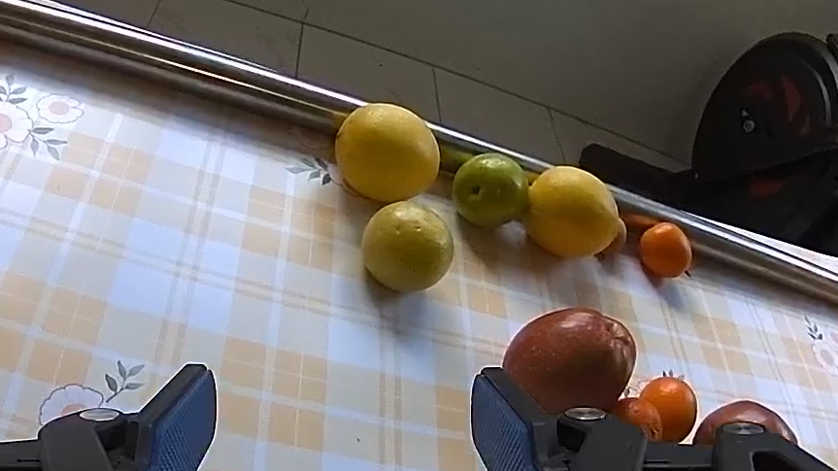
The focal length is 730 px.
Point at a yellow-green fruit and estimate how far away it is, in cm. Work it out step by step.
Pixel: (388, 151)
Edges: (335, 152), (438, 152)
Apparent span = 438 − 335 = 103 px
True span ≈ 6.0 cm
Depth = focal length × true span / apparent span = 730 × 6.0 / 103 = 42.5 cm
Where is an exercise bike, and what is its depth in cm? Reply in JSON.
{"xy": [798, 138], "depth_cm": 117.7}
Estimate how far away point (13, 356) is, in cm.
28.2
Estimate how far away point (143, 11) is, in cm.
135.7
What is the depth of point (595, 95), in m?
1.61
